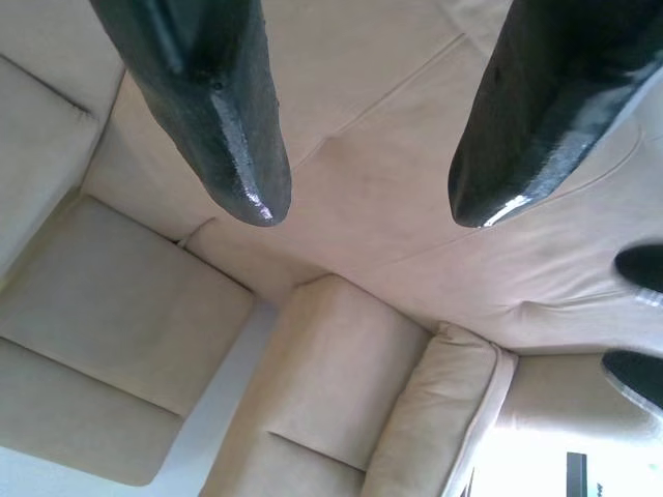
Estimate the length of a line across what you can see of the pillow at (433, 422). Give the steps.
True span ≈ 19.1 cm
Opposite edges: (396, 405), (479, 443)
Apparent span = √((479 - 396)² + (443 - 405)²) = 91 px
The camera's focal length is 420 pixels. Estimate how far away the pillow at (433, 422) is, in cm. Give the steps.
Distance from the camera = focal length · true span / apparent span = 420 · 19.1 / 91 = 88.2 cm
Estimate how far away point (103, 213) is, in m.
1.166
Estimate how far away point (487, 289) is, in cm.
85.2
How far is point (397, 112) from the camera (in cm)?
52.9
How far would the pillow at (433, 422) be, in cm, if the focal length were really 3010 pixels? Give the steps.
Distance from the camera = focal length · true span / apparent span = 3010 · 19.1 / 91 = 631.8 cm
